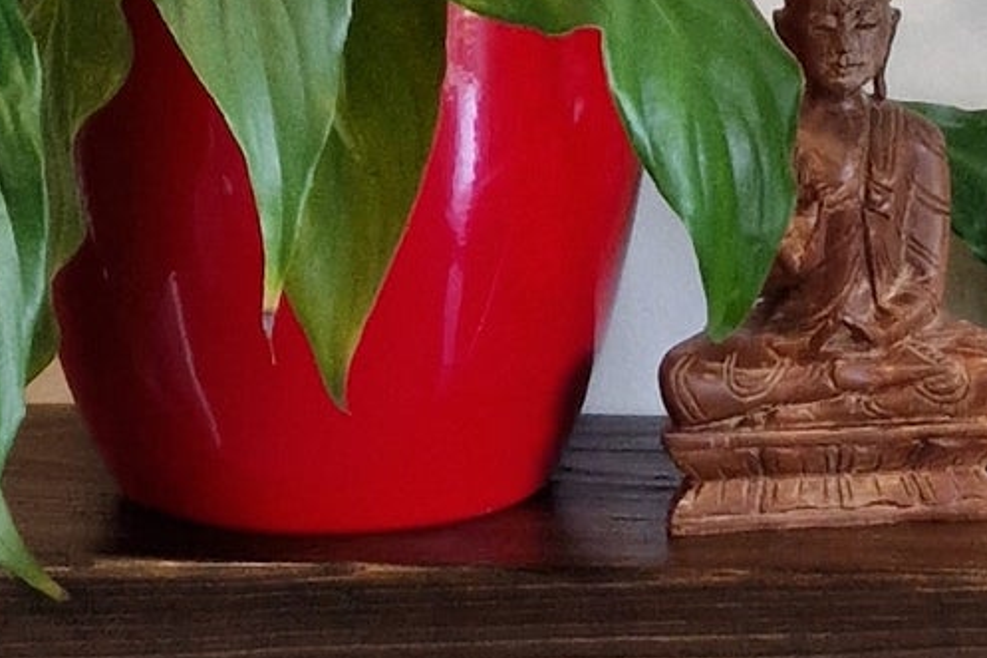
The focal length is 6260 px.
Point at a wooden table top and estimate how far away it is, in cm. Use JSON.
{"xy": [473, 597], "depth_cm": 177.5}
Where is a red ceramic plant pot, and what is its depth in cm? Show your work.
Position in the image: (423, 332)
Edges: (74, 388), (632, 209)
Size in pixels = sqrt((632 - 74)^2 + (388 - 209)^2) = 586 px
Physical size: about 16.8 cm
Depth = focal length * physical size / size in pixels = 6260 * 16.8 / 586 = 179.5 cm
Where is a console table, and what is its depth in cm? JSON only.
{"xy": [529, 633], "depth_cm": 178.0}
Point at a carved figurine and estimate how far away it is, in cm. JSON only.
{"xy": [848, 307], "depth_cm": 180.4}
